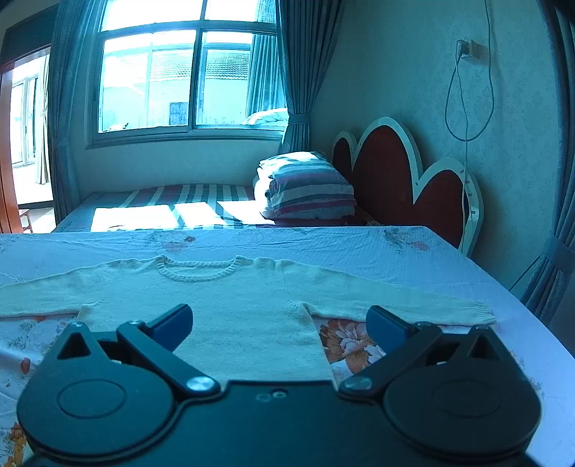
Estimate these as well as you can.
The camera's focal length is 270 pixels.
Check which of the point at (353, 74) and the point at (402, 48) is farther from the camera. the point at (353, 74)
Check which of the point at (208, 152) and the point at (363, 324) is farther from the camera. the point at (208, 152)
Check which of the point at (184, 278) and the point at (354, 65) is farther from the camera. the point at (354, 65)
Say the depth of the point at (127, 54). 5.0 ft
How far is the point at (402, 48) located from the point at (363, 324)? 5.3 ft
